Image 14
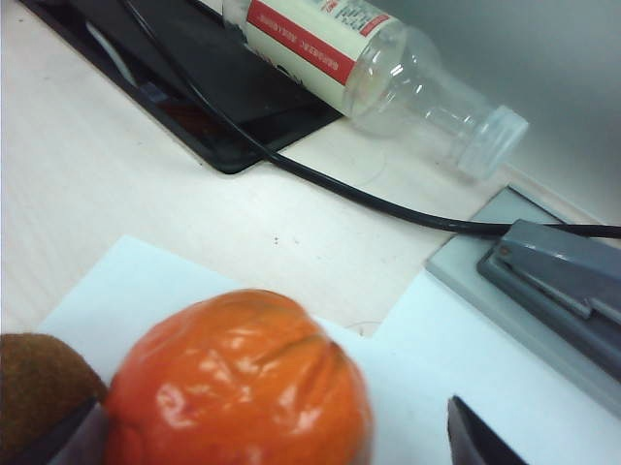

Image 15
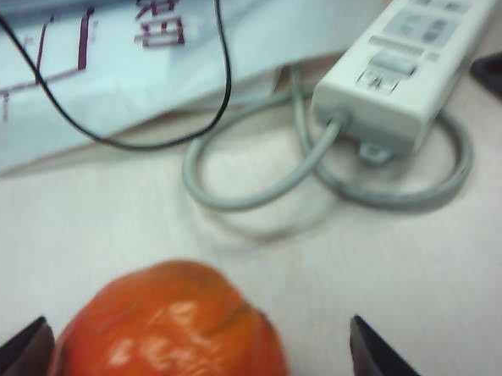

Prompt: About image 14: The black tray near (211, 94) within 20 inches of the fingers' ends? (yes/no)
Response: Yes.

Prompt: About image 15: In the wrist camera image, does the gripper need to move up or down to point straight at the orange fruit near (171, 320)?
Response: It's up.

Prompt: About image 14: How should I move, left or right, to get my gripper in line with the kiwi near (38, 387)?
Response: That's left.

